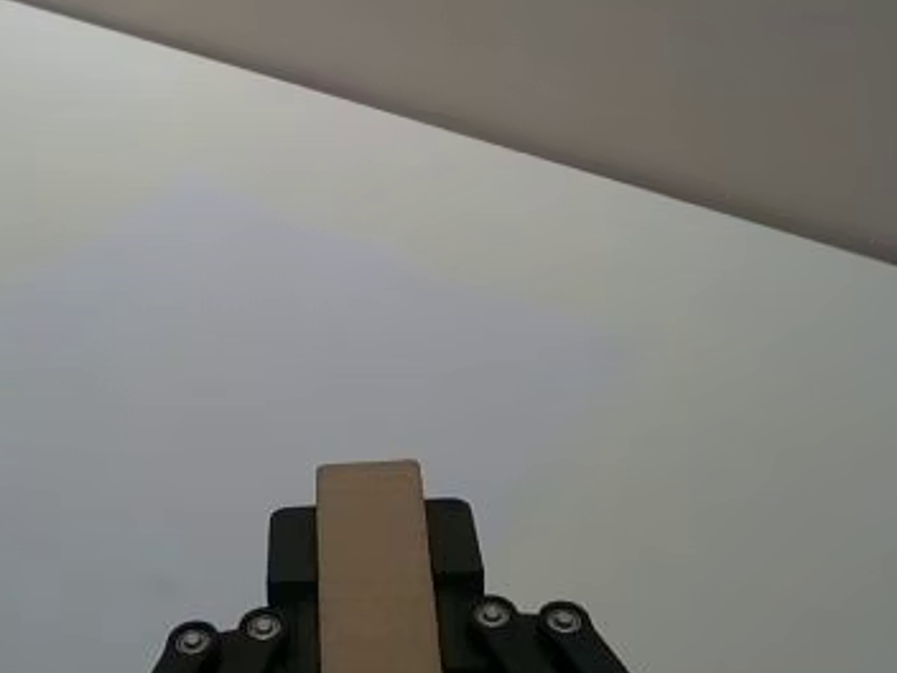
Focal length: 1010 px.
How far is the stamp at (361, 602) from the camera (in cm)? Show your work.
Real size ≈ 1.7 cm
Endpoints: (319, 605), (433, 599)
Size in the image = sqrt((433 - 319)^2 + (605 - 599)^2) = 114 px
Depth = focal length * real size / size in the image = 1010 * 1.7 / 114 = 15.1 cm
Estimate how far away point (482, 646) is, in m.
0.144
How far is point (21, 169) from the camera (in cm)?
44.8
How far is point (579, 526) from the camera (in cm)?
30.9
